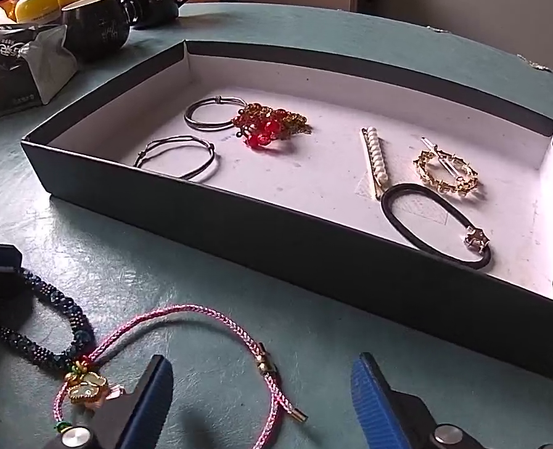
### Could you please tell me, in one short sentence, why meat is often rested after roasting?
Resting lets the juices settle back through the meat, so less is lost when it is carved.

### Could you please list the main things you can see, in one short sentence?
I can see thin metal bangles, a red beaded piece, a pearl hair clip, a gold star-shaped ornament, a black elastic band, a pink cord bracelet and a dark beaded band.

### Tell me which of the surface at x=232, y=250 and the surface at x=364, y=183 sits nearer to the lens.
surface at x=232, y=250

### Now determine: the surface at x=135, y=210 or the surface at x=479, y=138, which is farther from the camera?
surface at x=479, y=138

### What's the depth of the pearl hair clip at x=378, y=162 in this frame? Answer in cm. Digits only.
20.9

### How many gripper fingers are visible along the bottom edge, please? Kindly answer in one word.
Two

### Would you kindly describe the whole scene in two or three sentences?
A shallow open box with dark sides and a pale interior sits on a blue-green surface, holding several small accessories. More accessories lie in front of the box, close to the gripper. A dark rounded vessel and some yellow-orange items are partly visible in the upper left corner.

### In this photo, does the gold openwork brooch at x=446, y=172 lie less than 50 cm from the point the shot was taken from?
yes

